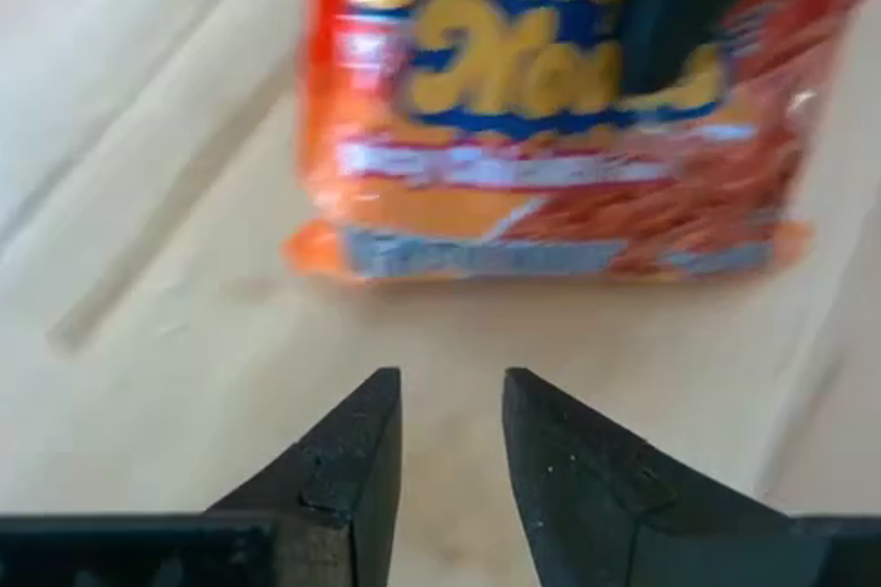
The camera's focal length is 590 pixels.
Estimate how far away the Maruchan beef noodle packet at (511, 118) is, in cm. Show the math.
True size ≈ 11.6 cm
Endpoints: (303, 118), (812, 118)
Apparent size = 812 - 303 = 509 px
Depth = focal length × true size / apparent size = 590 × 11.6 / 509 = 13.4 cm
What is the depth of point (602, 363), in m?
0.165
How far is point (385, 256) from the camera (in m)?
0.146
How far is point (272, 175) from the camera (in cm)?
18.6
